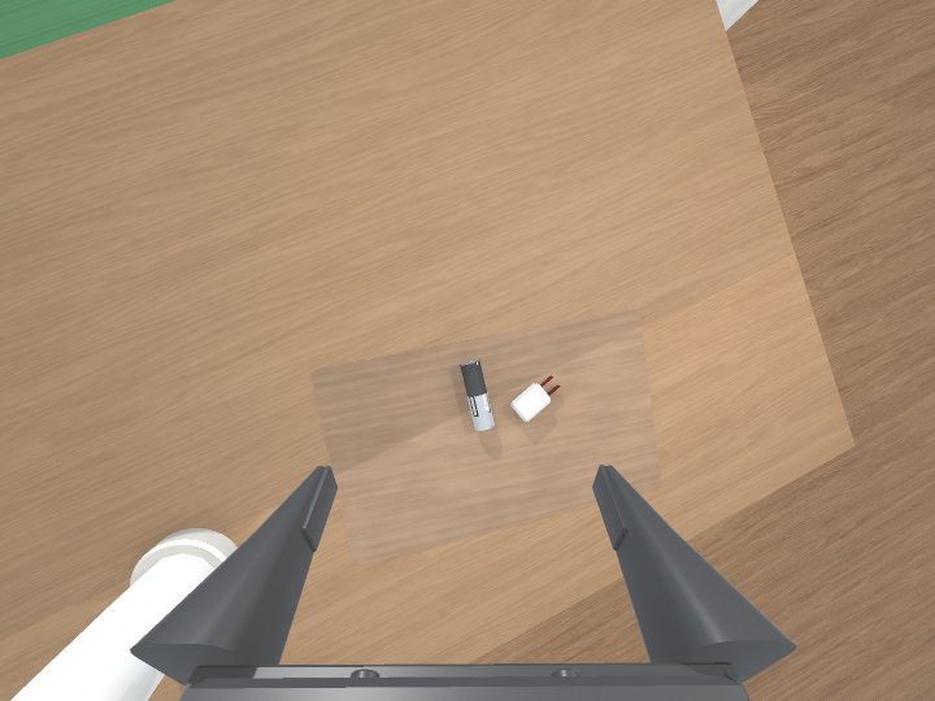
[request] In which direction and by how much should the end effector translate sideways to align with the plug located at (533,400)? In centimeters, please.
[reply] Right: 7.0 centimeters
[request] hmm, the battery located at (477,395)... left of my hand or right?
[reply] Right
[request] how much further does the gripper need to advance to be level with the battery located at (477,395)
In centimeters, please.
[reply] 19.1 centimeters
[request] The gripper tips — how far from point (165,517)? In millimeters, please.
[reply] 388 millimeters
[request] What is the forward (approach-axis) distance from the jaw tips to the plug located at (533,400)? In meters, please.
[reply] 0.196 meters
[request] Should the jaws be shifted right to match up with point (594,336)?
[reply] Yep
